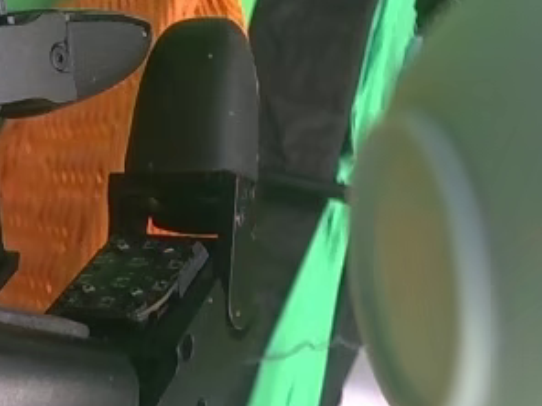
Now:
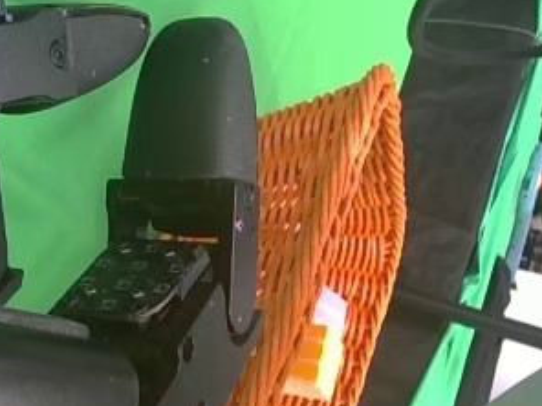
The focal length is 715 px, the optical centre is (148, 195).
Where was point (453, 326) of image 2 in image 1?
[331, 203]
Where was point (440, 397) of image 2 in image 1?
[324, 271]
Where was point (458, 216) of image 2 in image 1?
[331, 102]
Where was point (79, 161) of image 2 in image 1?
out of view
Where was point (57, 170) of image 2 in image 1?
out of view
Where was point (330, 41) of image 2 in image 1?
out of view
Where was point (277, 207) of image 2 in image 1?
hidden
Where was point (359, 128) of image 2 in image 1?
out of view
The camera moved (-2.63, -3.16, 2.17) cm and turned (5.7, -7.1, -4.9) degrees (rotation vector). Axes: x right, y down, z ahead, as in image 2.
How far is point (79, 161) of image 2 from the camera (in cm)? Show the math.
Match in image 1: out of view, so can't triangulate
Depth by eye ≈ 27.9 cm
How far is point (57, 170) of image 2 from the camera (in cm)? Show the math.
Match in image 1: out of view, so can't triangulate
Depth by eye ≈ 26.7 cm
